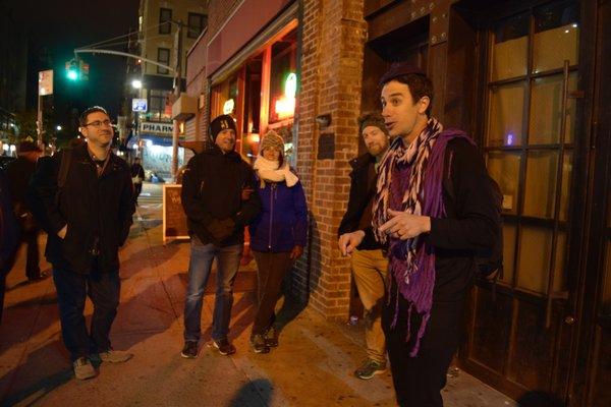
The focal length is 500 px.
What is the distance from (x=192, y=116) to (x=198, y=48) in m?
2.00

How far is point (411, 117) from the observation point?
214 centimetres

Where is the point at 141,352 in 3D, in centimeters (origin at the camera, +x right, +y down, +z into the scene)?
(-146, 132, 440)

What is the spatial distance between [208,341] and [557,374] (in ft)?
9.78

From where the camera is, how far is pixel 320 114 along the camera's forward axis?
18.5 ft

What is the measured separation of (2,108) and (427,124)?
189ft

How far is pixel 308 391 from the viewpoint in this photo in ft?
12.4

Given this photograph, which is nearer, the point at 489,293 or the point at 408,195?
the point at 408,195

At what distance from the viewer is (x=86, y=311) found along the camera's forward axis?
17.8 feet

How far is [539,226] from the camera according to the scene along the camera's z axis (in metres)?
3.41

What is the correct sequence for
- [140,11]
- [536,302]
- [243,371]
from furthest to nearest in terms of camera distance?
[140,11] → [243,371] → [536,302]

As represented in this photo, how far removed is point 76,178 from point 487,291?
324 cm

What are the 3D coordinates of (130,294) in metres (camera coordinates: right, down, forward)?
(-2.18, 1.14, 6.20)

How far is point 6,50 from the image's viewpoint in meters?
52.1

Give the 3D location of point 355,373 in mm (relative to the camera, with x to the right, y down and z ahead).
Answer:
(411, 1391, 4051)

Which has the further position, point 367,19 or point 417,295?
point 367,19

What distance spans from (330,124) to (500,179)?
84.6 inches

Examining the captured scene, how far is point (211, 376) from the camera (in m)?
3.95

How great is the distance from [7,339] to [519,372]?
4423 millimetres

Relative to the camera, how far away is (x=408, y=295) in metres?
2.05

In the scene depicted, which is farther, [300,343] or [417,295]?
[300,343]

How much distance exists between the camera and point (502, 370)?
366cm

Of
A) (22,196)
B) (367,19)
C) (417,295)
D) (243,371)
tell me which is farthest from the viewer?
(22,196)
